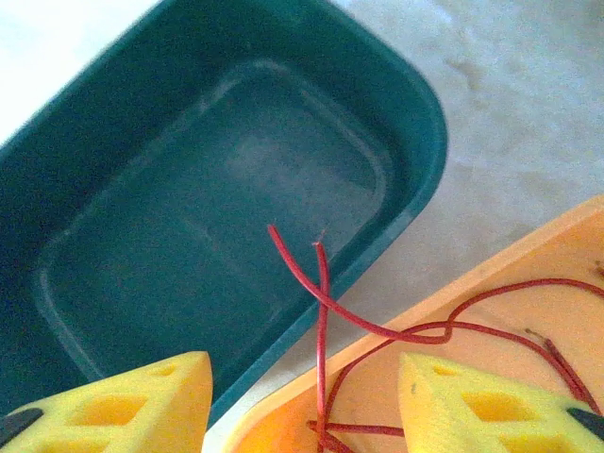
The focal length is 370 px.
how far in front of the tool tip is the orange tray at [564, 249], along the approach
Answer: approx. 104 millimetres
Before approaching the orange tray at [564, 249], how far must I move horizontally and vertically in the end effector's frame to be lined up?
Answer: 141 millimetres to the right, 22 millimetres down
